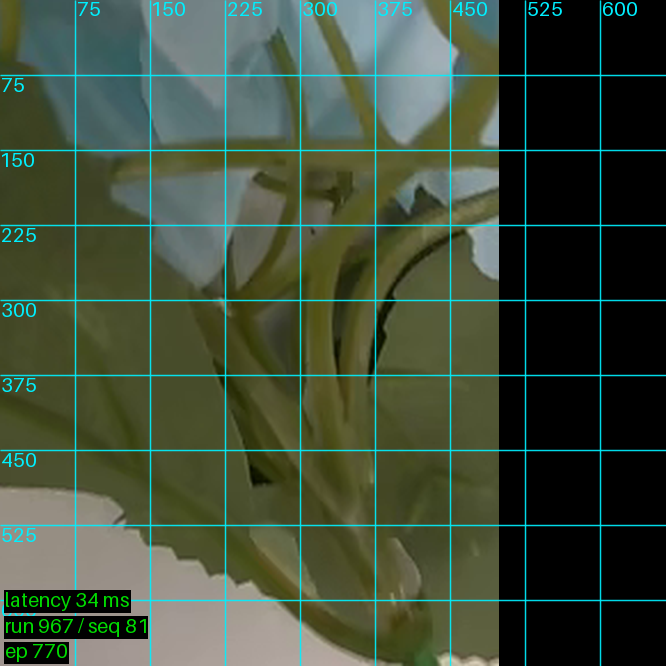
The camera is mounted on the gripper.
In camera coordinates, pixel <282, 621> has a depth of 17.8 centimeters.
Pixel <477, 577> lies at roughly 16.1 centimeters from the camera.
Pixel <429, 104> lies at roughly 9.4 centimeters from the camera.
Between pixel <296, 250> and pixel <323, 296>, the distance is 0.7 centimeters.
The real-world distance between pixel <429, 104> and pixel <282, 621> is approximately 11.6 centimeters.
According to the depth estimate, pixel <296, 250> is 11.5 centimeters from the camera.
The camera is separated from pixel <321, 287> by 11.6 centimeters.
